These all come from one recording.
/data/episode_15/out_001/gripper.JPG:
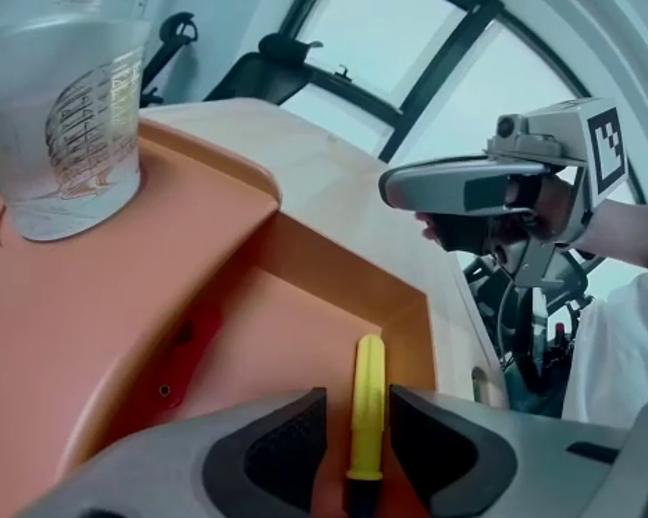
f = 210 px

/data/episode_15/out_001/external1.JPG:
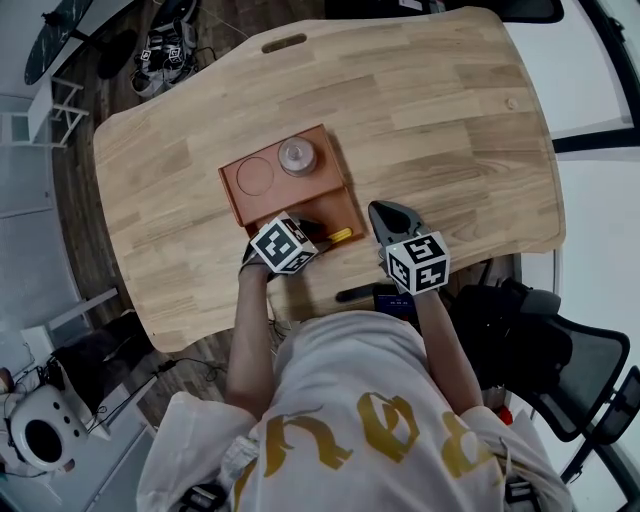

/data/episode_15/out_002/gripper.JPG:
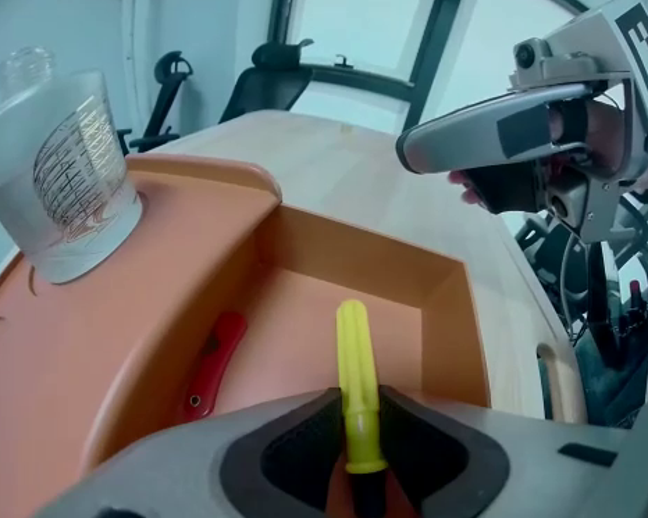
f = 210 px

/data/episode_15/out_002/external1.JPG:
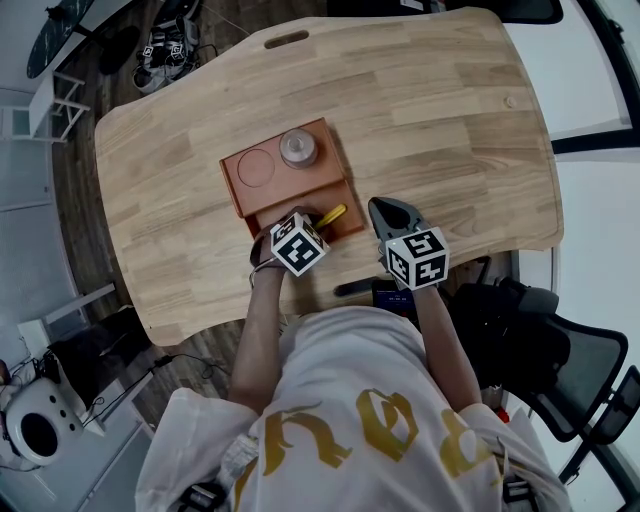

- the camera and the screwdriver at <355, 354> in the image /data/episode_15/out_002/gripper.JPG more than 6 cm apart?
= Yes.
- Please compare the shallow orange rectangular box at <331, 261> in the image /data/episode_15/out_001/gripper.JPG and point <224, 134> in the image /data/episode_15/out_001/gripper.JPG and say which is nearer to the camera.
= shallow orange rectangular box at <331, 261> in the image /data/episode_15/out_001/gripper.JPG
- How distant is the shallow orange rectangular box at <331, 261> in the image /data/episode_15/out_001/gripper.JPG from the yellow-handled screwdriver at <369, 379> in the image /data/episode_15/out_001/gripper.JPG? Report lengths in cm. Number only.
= 8.4
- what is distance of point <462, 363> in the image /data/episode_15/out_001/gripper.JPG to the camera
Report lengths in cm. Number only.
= 18.4
